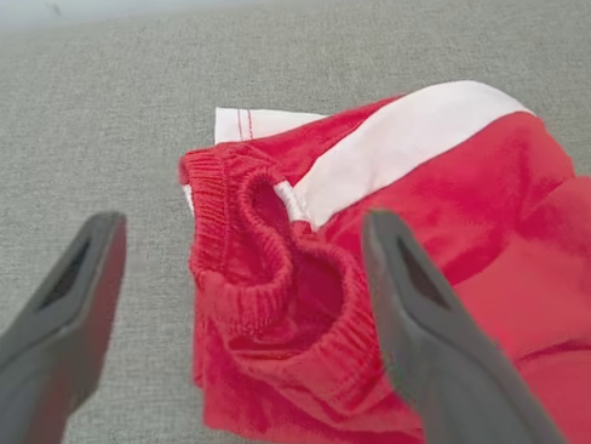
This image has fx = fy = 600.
Need depth of the point at (85, 141) from the camera. Round it.
Answer: I'd say 30 cm.
Need depth of the point at (516, 74) from the camera. Round it.
Answer: I'd say 32 cm.
Need depth of the point at (165, 380) from the camera. Round it.
Answer: I'd say 23 cm.
Need depth of the point at (528, 302) from the camera. Round it.
Answer: I'd say 19 cm.
